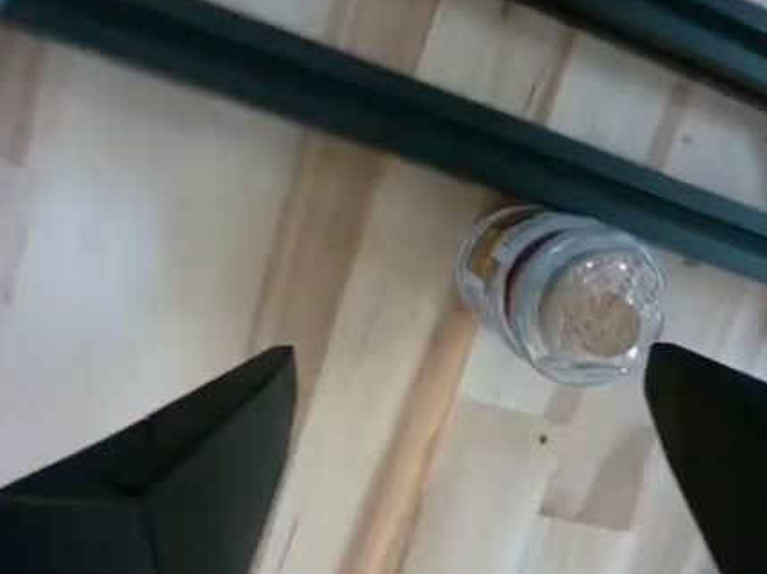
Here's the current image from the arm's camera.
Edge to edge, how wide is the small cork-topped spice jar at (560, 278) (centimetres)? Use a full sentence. The small cork-topped spice jar at (560, 278) has a width of 3.7 centimetres.
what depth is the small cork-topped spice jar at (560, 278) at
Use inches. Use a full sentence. In camera coordinates, the small cork-topped spice jar at (560, 278) has a depth of 5.1 inches.
